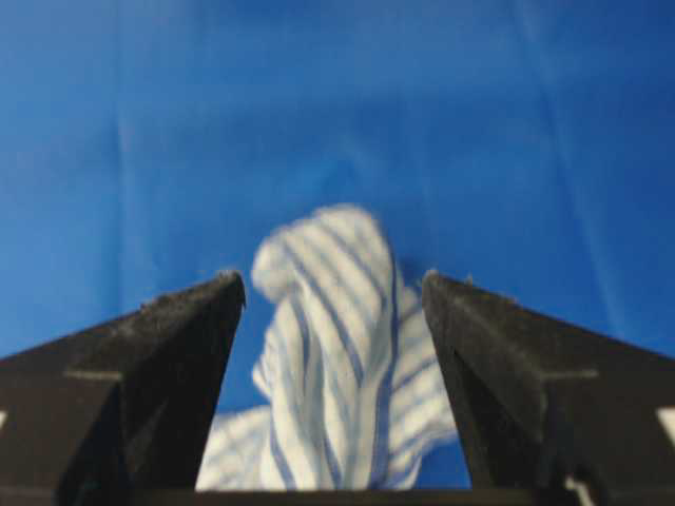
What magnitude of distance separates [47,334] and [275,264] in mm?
150

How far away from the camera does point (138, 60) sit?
46.7 centimetres

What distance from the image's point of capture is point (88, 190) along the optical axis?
422mm

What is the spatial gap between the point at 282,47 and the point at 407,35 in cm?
8.7

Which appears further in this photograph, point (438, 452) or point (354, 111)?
point (354, 111)

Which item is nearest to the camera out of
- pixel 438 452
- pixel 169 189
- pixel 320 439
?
pixel 320 439

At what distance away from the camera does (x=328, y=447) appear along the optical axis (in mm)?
295

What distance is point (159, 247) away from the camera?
40.4 cm

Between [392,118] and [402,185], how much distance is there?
5.1 cm

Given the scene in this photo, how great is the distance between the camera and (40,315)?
1.260 feet

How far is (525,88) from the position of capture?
456mm

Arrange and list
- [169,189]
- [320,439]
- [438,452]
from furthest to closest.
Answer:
1. [169,189]
2. [438,452]
3. [320,439]

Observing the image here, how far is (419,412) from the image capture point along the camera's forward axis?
32.5 cm

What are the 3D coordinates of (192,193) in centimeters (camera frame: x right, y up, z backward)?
(-8.6, 4.3, -42.0)

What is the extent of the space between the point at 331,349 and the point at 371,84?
0.226m

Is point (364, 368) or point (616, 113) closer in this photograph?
point (364, 368)

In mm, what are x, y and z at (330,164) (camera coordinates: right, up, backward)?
(-2, 62, -430)

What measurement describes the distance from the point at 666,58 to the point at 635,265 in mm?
163

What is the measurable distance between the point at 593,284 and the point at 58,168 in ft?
1.087

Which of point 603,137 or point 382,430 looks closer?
point 382,430

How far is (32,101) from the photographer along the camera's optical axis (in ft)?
1.485

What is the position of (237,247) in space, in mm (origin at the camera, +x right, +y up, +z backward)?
(-56, 10, -403)

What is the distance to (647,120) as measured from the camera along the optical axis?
1.455 ft
